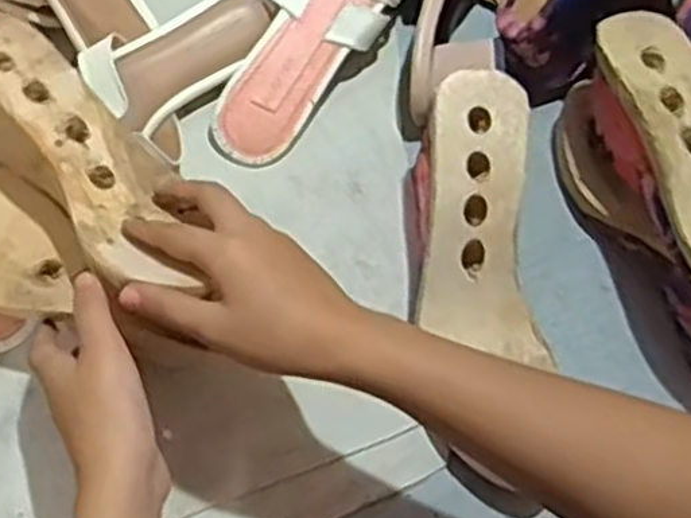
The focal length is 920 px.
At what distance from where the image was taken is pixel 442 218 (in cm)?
57.5

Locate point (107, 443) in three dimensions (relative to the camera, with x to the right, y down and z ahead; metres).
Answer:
(-0.109, 0.083, 0.419)

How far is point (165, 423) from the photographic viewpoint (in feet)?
1.833

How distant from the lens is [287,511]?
0.563m

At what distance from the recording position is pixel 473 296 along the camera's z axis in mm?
587

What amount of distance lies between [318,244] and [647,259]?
21.7 centimetres

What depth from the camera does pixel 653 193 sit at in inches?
22.81

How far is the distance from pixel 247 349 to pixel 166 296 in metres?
0.050

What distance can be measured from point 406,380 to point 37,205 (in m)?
0.259

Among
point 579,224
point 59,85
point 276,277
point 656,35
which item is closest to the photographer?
point 276,277

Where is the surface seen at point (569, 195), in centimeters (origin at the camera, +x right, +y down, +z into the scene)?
(15.3, -4.5, 65.6)

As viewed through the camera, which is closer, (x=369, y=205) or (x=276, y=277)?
(x=276, y=277)

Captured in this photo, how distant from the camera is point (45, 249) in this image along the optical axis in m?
0.540

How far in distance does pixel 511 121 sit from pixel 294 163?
15.0 cm

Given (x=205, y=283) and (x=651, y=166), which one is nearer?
(x=205, y=283)

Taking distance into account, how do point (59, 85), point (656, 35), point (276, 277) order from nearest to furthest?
1. point (276, 277)
2. point (59, 85)
3. point (656, 35)

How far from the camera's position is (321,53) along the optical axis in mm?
630

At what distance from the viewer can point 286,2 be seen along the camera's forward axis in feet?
2.055

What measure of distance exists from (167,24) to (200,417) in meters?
0.267

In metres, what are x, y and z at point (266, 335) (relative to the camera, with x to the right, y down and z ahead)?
(-0.039, 0.036, 0.442)

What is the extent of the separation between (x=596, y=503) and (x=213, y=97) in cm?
36.1

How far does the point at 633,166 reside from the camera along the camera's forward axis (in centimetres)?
59.7

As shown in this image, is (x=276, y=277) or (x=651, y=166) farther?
(x=651, y=166)
